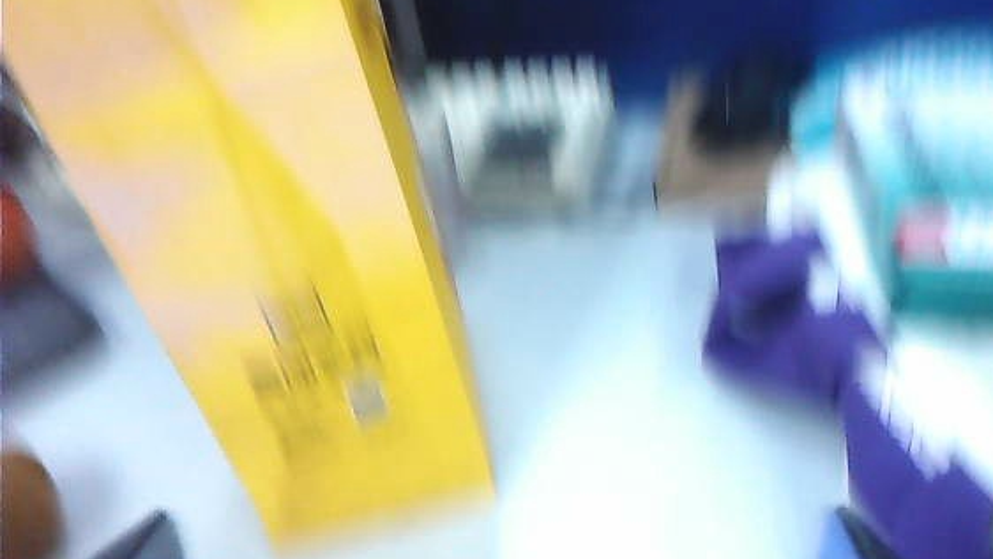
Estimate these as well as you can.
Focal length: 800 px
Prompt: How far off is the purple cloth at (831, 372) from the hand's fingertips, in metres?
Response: 0.256 metres

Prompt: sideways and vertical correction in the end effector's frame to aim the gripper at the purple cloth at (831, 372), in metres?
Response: right: 0.108 metres, then down: 0.144 metres

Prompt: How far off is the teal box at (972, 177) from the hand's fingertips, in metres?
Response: 0.303 metres

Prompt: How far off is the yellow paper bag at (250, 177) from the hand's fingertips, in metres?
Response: 0.191 metres

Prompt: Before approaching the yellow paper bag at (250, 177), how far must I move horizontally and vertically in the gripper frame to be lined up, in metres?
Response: left: 0.097 metres, then down: 0.043 metres

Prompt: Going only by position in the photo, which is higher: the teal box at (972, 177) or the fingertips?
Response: the teal box at (972, 177)

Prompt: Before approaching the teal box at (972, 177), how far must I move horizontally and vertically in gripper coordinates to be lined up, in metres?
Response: right: 0.170 metres, then down: 0.084 metres

